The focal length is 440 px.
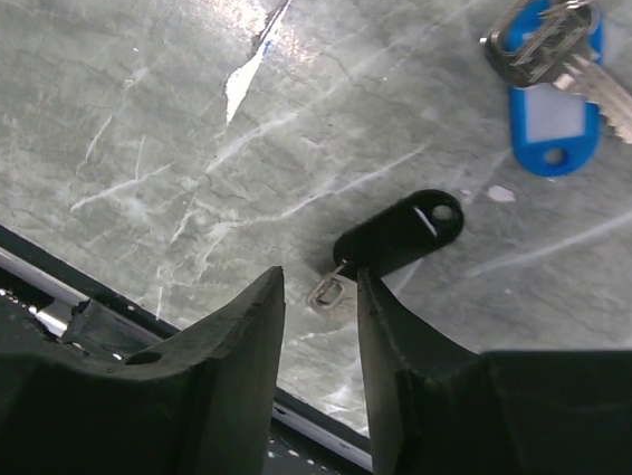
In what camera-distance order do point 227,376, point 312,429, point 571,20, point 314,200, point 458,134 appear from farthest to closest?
point 312,429, point 314,200, point 458,134, point 571,20, point 227,376

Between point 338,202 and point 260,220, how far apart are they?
0.030 meters

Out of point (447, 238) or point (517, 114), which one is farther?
point (447, 238)

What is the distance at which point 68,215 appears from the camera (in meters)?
0.180

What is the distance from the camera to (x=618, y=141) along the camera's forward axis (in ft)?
0.388

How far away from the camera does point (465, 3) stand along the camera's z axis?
4.30 inches

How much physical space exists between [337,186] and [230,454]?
3.52 inches

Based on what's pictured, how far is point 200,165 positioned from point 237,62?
0.039 metres

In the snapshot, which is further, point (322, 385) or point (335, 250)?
point (322, 385)

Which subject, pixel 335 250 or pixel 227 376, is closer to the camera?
pixel 227 376

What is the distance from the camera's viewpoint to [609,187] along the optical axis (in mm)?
125

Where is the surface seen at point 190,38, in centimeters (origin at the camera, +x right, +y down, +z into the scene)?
(-3.8, -6.0, 13.1)

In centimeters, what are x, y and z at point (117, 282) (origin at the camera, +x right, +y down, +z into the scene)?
(-8.6, 1.9, 19.4)

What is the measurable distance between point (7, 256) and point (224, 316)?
163 mm

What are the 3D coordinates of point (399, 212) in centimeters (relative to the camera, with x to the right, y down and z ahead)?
(2.7, -0.8, 14.4)

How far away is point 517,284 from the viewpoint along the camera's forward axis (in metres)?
0.150

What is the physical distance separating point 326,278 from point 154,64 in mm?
92

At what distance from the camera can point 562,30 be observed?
106 millimetres

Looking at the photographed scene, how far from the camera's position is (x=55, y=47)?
0.467 feet

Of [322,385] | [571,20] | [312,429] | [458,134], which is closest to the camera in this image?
[571,20]

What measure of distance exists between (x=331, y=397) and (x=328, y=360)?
0.079 ft

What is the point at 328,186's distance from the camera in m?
0.146

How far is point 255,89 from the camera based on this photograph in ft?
0.441
